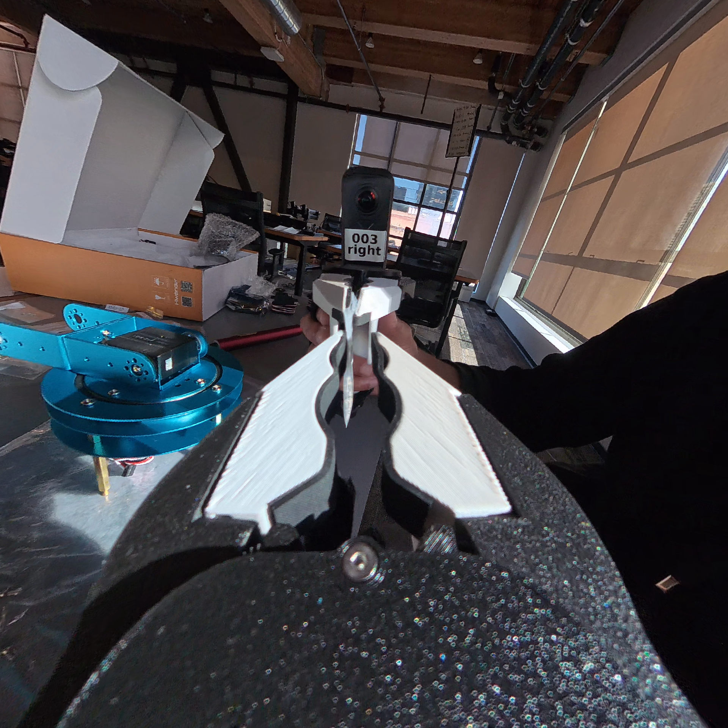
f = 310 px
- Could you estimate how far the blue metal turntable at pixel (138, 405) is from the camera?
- I'd say 19.0 cm.
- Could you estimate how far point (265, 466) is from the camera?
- I'd say 7.2 cm.
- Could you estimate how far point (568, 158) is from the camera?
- I'd say 397.1 cm.
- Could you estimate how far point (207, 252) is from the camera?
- I'd say 66.7 cm.
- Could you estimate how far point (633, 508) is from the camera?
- I'd say 27.6 cm.
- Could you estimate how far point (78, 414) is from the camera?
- I'd say 17.5 cm.
